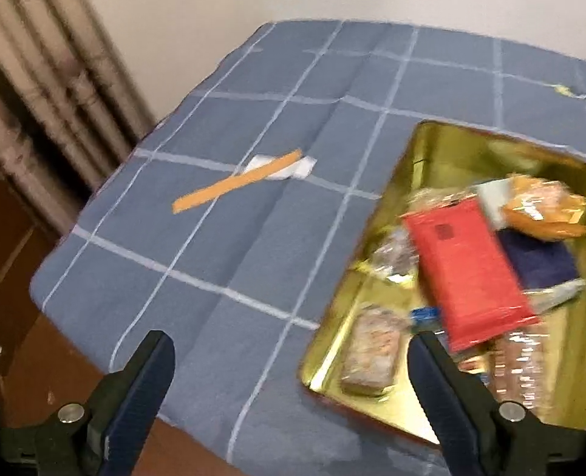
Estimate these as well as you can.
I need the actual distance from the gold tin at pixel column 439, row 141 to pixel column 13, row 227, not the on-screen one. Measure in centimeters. 108.0
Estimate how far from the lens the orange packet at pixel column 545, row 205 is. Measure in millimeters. 220
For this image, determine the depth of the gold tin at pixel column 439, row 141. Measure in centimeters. 30.1
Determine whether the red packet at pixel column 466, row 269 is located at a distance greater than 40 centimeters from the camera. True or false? false
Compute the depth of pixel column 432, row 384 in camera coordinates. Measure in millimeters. 88
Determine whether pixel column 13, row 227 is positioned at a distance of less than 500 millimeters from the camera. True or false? false
